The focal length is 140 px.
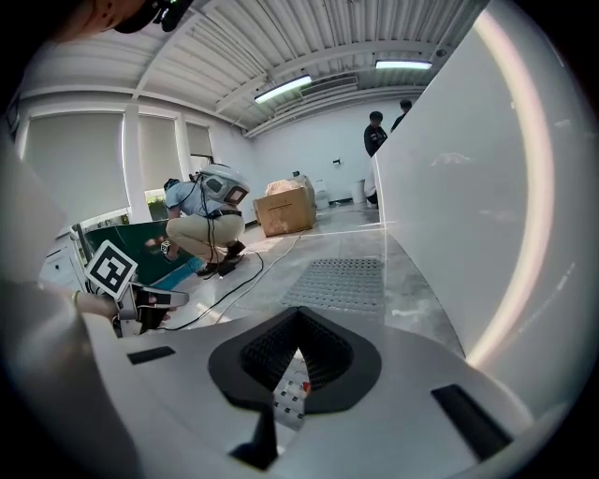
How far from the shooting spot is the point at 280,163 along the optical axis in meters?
3.71

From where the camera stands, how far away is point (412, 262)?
0.51 meters

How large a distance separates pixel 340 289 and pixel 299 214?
1096 mm

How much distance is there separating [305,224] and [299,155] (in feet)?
9.36

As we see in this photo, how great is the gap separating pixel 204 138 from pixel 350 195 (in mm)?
3707

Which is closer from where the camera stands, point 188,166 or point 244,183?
point 244,183

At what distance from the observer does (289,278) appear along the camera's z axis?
2.164 ft

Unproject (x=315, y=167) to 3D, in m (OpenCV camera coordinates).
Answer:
(0.477, -1.830, 3.469)

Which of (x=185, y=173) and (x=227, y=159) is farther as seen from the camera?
(x=227, y=159)

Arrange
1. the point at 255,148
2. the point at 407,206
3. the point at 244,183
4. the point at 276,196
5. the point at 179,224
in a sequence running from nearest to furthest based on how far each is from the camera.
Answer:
the point at 407,206
the point at 179,224
the point at 244,183
the point at 276,196
the point at 255,148

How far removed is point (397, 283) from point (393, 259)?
179 millimetres

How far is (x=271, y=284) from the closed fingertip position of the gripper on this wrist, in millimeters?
570

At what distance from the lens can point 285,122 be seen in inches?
125.45

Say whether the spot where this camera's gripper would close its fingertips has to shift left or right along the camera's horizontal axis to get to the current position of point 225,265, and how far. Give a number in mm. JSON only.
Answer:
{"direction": "left", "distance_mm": 499}

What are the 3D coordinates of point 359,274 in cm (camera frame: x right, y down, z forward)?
(25.7, 15.3, 54.6)

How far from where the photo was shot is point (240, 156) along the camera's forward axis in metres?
3.22

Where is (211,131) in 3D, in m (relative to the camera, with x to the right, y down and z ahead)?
(-1.902, -2.361, 2.408)

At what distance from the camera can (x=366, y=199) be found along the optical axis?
106.95 inches

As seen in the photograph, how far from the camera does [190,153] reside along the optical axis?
2.13 meters

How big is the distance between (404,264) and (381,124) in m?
3.83

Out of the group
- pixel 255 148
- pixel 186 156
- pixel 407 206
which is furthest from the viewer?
pixel 255 148

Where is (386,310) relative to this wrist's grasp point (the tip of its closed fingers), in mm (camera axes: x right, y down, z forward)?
(264, 159, 239)

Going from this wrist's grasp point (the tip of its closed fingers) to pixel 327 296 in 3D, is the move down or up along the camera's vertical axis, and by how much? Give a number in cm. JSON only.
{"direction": "down", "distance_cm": 15.5}

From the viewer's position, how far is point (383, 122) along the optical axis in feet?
8.28

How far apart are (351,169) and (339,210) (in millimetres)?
1540

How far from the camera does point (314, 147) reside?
330.5cm
